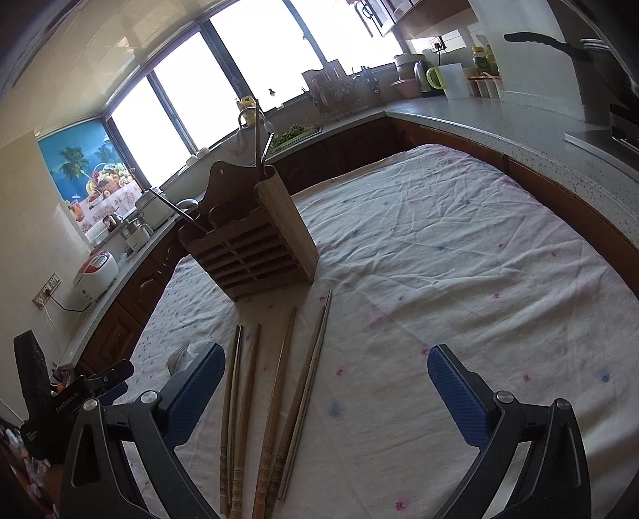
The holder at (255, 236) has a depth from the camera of 27.3 cm.
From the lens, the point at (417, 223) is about 30.6 cm away.
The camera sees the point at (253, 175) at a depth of 28.6 cm.
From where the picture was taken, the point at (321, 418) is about 17.4 cm away.
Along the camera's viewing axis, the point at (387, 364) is 18.7 cm out.
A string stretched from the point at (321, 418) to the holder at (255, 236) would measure 20.3 cm.
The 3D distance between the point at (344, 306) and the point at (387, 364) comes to 8.6 cm.
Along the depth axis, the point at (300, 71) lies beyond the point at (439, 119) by 89.8 cm.
